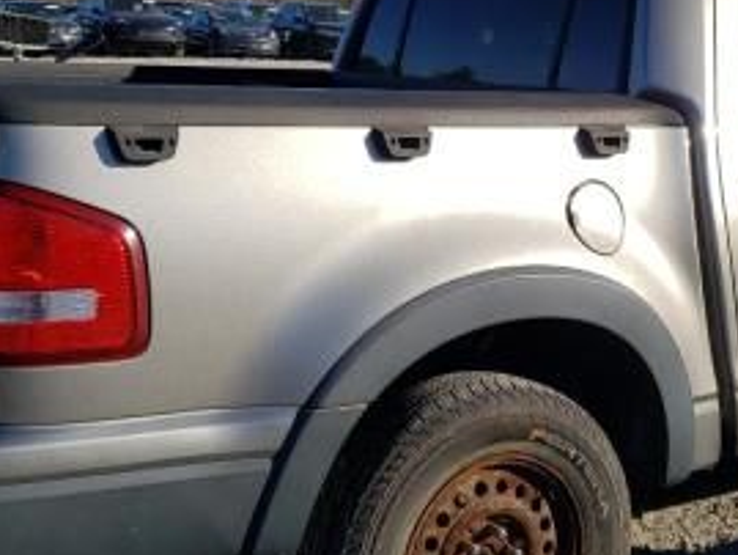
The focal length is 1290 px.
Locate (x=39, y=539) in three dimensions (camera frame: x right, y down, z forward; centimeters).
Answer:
(-62, 50, 261)

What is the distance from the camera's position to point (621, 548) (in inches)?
125

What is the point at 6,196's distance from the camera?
252 centimetres

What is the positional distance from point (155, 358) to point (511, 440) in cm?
87

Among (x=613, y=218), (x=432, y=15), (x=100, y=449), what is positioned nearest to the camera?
(x=100, y=449)

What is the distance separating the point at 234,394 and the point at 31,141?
630 millimetres

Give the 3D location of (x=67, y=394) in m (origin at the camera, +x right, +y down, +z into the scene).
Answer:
(-0.56, 0.22, 2.57)

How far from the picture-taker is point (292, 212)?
268cm

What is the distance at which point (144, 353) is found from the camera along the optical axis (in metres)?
2.60

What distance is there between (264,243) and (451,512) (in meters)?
0.82

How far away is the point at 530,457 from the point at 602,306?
0.39 metres

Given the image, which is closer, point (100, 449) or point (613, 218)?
point (100, 449)

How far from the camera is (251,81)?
4.76m

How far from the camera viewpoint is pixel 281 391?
2.73 meters

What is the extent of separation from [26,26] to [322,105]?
3432cm

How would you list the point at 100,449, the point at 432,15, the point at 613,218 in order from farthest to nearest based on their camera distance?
the point at 432,15
the point at 613,218
the point at 100,449

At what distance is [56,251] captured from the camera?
2518mm

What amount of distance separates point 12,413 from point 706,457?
5.66 ft

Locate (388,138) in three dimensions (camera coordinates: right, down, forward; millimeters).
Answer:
(43, -295, 2763)

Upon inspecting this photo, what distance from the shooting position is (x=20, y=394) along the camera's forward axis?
257cm

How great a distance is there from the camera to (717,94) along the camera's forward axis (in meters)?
3.22

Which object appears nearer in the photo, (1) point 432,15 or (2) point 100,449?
(2) point 100,449

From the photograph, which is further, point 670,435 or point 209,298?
point 670,435
